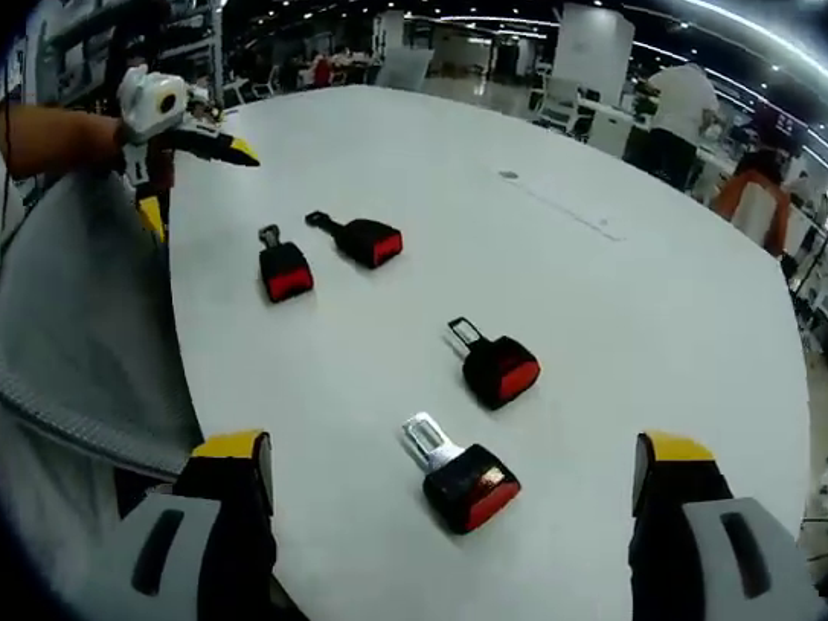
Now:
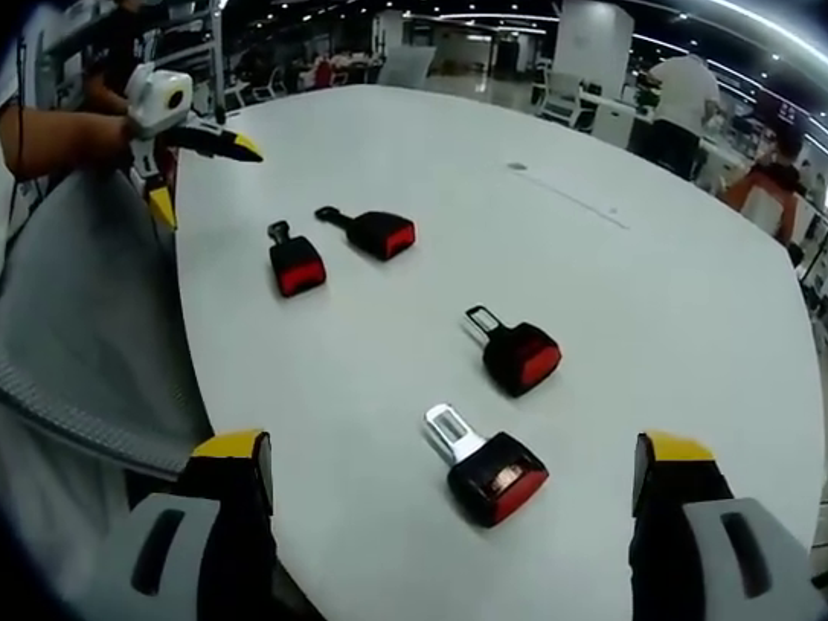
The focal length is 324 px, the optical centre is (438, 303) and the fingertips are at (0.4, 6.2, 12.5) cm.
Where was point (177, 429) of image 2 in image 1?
[167, 430]
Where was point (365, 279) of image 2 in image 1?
[352, 287]
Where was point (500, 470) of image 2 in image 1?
[474, 481]
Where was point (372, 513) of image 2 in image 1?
[351, 520]
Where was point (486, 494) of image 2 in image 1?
[459, 503]
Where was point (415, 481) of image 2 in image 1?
[393, 488]
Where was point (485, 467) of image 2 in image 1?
[459, 477]
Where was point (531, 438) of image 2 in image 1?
[505, 451]
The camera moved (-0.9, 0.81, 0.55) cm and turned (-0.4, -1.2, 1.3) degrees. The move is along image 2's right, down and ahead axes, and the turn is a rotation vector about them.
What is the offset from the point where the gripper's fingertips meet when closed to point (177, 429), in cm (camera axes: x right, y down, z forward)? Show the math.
Same point in image 1: (167, 430)
Lens distortion: too large to triangulate
Estimated depth ≈ 17.9 cm
Right of the camera ≈ -20.6 cm
Down from the camera ≈ 10.0 cm
Offset = (right, down, depth) − fingertips = (-20.6, 10.0, 17.9) − (0.4, 6.2, 12.5) = (-21.0, 3.8, 5.4) cm
Is that point where the fingertips would close? no
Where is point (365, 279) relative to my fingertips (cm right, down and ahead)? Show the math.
Same point in image 1: (352, 287)
Lens distortion: small
Without the rotation = (352, 287) rotated by (0.4, 1.2, -1.3) degrees = (359, 287)
Parallax in y = 287 − 279 = 8 px, too small to triangulate
Estimated depth ≈ 34.3 cm
Right of the camera ≈ -7.9 cm
Down from the camera ≈ -2.5 cm
Offset = (right, down, depth) − fingertips = (-7.9, -2.5, 34.3) − (0.4, 6.2, 12.5) = (-8.3, -8.7, 21.8) cm
Is that point where the fingertips would close? no
